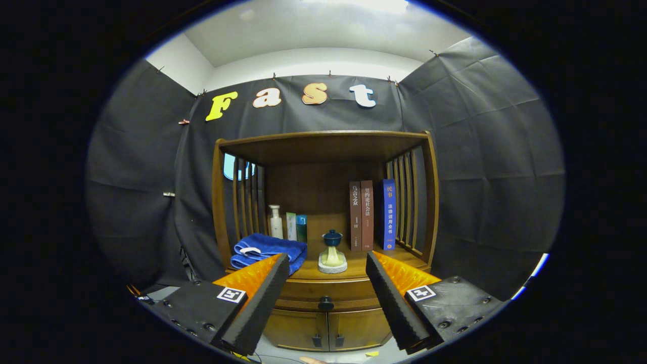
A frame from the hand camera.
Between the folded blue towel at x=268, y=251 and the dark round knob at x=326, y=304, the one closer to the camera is the dark round knob.
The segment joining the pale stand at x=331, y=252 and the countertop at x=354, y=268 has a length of 78 mm.
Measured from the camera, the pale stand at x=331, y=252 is 413 mm away.
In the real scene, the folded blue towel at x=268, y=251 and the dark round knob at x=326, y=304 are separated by 218 mm, point to point.
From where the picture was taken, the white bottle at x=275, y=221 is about 592 mm away.
